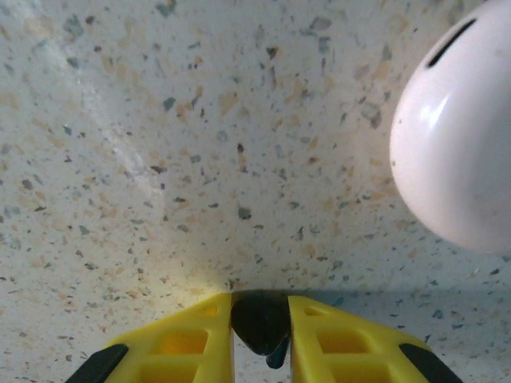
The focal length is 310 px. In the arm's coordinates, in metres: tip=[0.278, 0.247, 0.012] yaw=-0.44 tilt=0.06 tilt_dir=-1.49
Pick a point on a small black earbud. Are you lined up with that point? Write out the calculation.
Small black earbud: pixel (258, 317)
Where the gripper would land: (261, 310)
Offset right in the picture ≈ -0.001 m
Offset up in the picture ≈ 0.004 m
Picture right, in the arm's axes = (cos(yaw), sin(yaw)) = (cos(-0.44), sin(-0.44)) = (0.905, -0.426)
Picture up, in the arm's axes = (-sin(yaw), cos(yaw)) = (0.426, 0.905)
Move = offset right × picture right + offset up × picture up = -0.001 × (0.905, -0.426) + 0.004 × (0.426, 0.905) = (0.001, 0.004) m
New position = tip + move = (0.278, 0.247) + (0.001, 0.004) = (0.279, 0.251) m
Length of the move = √(0.001² + 0.004²) = 0.004 m
Lined up (within 0.02 m)? 0.004 < 0.02, so yes
